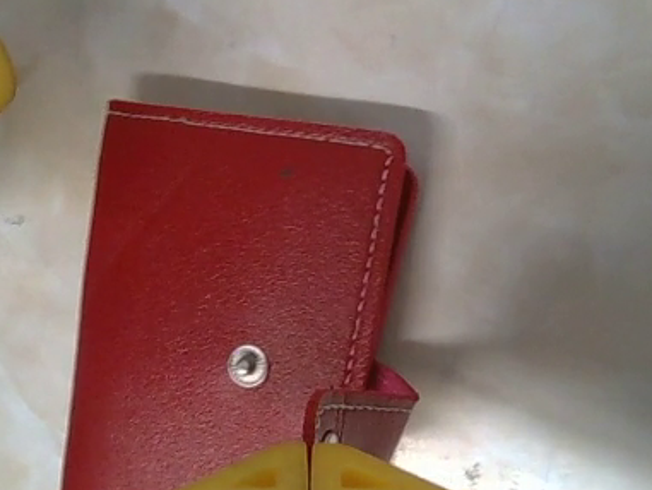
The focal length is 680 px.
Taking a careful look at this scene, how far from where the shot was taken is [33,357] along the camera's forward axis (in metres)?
0.191

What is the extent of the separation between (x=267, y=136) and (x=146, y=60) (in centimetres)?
5.0

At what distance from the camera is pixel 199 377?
14.9 cm

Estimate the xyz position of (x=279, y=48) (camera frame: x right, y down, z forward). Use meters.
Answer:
(-0.011, -0.045, 0.154)

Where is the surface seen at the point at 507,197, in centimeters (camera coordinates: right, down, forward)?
(3.6, -0.9, 13.4)

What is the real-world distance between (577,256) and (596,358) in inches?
0.78

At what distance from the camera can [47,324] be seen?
0.617 ft

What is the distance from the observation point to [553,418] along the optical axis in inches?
5.24

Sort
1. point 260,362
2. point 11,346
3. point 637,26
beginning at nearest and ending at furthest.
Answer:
point 637,26, point 260,362, point 11,346

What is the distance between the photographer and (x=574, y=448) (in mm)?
132

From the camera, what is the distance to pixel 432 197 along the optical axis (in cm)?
14.1

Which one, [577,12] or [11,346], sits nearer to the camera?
[577,12]

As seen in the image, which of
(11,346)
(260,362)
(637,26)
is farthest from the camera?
(11,346)

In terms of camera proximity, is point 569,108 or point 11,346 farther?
point 11,346

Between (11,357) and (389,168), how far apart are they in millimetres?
131

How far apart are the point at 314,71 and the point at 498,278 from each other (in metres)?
0.061

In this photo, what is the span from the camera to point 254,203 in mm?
143

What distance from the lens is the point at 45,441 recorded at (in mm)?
190

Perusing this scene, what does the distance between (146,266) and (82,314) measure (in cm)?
2.5

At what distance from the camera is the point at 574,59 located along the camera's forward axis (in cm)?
12.8

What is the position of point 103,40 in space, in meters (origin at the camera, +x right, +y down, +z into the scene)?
(-0.059, -0.054, 0.175)

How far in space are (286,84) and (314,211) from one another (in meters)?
0.034
